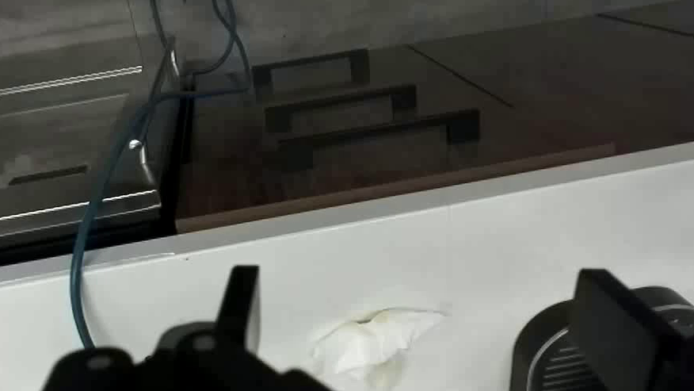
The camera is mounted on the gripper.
distance from camera to the counter @ (506, 235) (m) ... 0.567
the crumpled tissue @ (372, 343) camera distance (m) ... 0.565
the spot at pixel (12, 5)-the spot at pixel (506, 109) closer to camera ... spot at pixel (506, 109)
the spot at pixel (179, 284) compared to the spot at pixel (74, 78), nearer ... spot at pixel (179, 284)
depth at the spot at pixel (389, 115) (m) ... 0.799
the spot at pixel (569, 52) depth (from camera) (m) ... 1.076
the spot at pixel (647, 379) depth estimate (m) ... 0.129
